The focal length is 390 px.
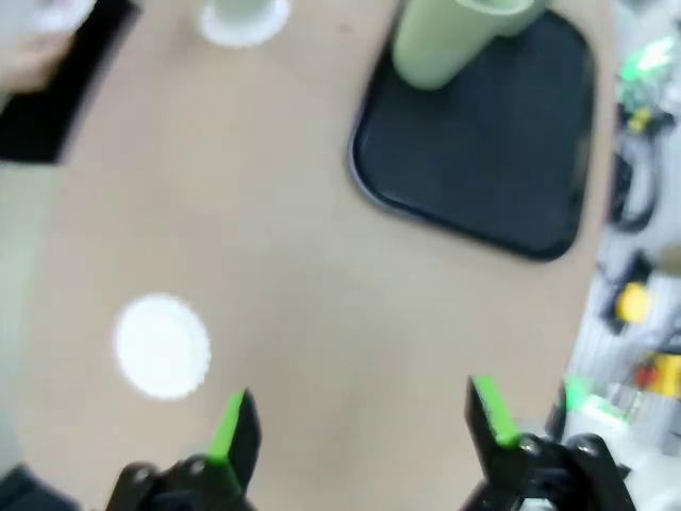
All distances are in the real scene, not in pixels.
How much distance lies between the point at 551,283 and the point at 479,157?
15.5 centimetres

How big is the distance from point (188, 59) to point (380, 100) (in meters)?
0.207

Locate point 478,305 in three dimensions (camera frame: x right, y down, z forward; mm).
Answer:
(138, 42, 367)

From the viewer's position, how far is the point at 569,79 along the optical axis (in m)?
0.384

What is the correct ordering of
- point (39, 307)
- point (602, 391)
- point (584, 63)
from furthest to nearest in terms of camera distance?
point (602, 391)
point (584, 63)
point (39, 307)

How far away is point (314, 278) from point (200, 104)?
20.8 centimetres

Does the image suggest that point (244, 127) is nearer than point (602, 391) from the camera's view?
Yes

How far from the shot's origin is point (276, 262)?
354 mm

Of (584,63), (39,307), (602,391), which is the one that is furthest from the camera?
(602,391)

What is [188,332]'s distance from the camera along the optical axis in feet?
1.134

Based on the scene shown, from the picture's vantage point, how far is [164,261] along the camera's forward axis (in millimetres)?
346

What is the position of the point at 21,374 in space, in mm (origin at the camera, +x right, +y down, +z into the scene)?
(-368, 129, 329)

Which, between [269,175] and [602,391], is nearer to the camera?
[269,175]

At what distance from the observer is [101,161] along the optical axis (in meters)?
0.342

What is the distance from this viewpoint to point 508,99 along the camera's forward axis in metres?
0.376

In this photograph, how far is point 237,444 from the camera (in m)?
0.104

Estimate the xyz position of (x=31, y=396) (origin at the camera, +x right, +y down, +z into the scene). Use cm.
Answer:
(-35.6, 15.5, 32.9)

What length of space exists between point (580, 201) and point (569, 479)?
37.9 centimetres

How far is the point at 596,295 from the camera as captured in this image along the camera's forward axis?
1.750 ft

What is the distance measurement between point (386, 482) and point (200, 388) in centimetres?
21.2

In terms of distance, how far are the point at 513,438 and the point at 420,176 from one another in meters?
0.300

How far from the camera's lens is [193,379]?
0.344 m

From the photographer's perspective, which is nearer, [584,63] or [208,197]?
[208,197]
